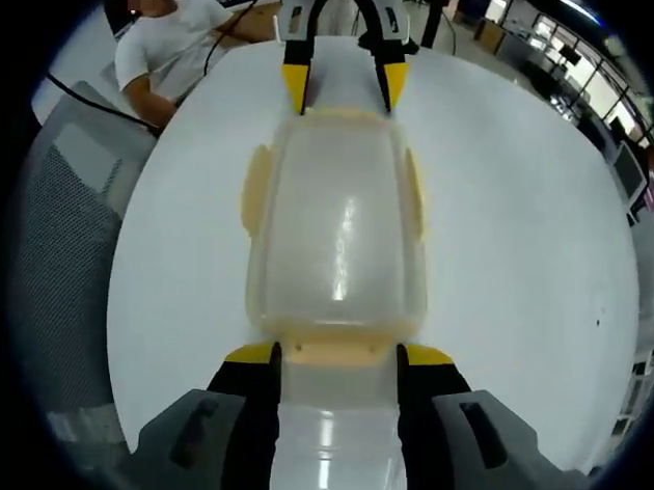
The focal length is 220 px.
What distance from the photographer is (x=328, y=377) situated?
0.12 metres

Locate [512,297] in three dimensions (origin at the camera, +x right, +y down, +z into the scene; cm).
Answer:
(14.4, 4.0, 12.3)

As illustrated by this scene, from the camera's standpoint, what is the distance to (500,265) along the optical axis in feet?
0.43

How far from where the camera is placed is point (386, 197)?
150mm

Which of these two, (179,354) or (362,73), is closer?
(179,354)

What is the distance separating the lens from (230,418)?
4.3 cm

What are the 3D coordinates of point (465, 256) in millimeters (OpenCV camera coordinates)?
(98, 8, 135)

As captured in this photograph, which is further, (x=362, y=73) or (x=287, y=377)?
(x=362, y=73)

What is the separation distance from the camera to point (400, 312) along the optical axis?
0.409 ft

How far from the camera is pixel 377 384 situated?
11.2 cm

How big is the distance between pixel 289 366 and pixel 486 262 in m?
0.16

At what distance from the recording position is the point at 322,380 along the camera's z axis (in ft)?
0.38

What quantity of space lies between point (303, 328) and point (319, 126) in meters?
0.16

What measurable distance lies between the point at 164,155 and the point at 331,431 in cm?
29.8

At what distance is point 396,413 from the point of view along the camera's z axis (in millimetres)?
105

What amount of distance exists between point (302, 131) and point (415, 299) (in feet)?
0.53

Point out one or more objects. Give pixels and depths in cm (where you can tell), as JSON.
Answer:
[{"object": "white shirt", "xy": [171, 49]}, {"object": "chair", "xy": [66, 203]}, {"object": "container", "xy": [336, 225], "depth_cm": 14.3}]

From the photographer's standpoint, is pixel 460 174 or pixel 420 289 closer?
pixel 420 289
